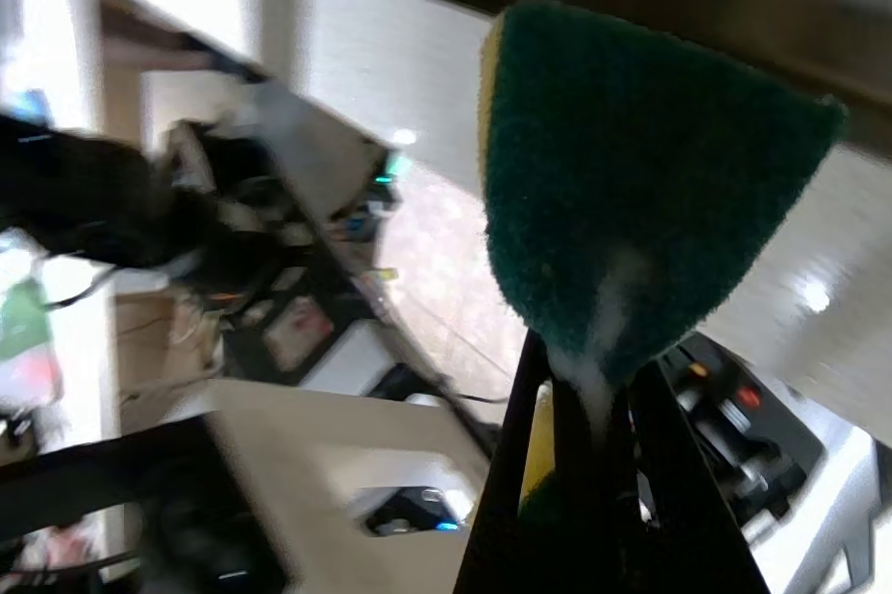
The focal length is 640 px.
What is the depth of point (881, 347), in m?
0.26
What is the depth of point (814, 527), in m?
0.97
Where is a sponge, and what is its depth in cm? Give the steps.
Location: (655, 150)
Edge pixels: (481, 159), (748, 268)
Size in pixels = sqrt((748 - 481)**2 + (268 - 159)**2) = 288 px
Physical size ~ 4.2 cm
Distance from the camera = focal length * physical size / size in pixels = 640 * 4.2 / 288 = 9.3 cm
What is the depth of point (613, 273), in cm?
9.1
